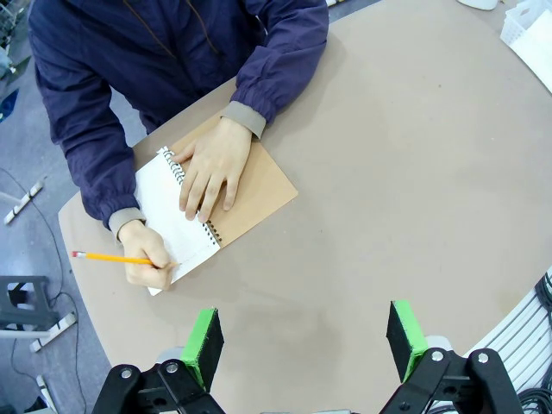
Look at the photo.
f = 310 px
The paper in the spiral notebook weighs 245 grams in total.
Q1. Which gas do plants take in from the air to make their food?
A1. Carbon dioxide

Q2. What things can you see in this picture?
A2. I can see a person in a dark blue jacket, a spiral notebook, a yellow pencil, a beige table, some cables and two black and green gripper fingers.

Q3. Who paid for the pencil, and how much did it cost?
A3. I can't tell from the photo who paid for the pencil or what it cost.

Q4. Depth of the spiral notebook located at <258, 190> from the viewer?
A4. 0.473 m.

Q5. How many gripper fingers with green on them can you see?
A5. There are two gripper fingers with green on them.

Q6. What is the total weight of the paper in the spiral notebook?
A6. 245 grams

